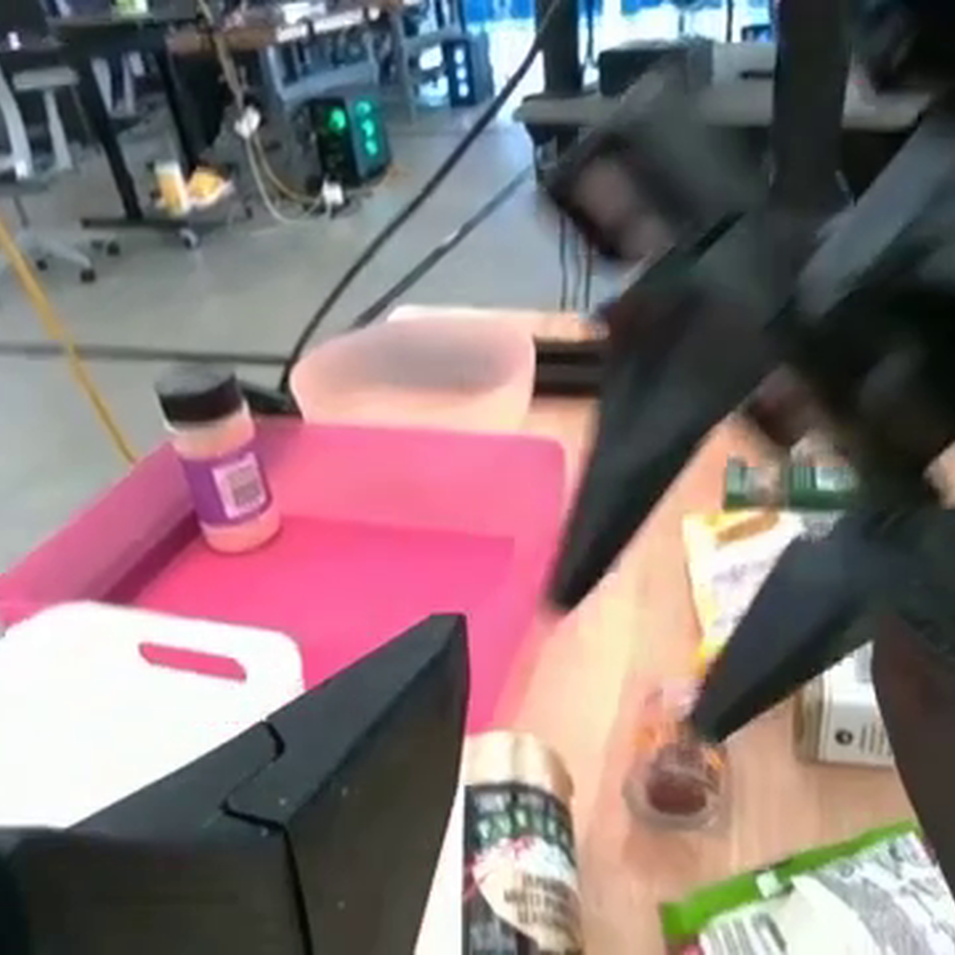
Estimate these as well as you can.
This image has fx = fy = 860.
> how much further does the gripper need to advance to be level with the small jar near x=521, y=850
5.2 in.
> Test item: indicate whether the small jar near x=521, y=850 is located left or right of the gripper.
Left.
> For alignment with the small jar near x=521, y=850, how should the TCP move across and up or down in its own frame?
1.3 in to the left, 6.2 in down.
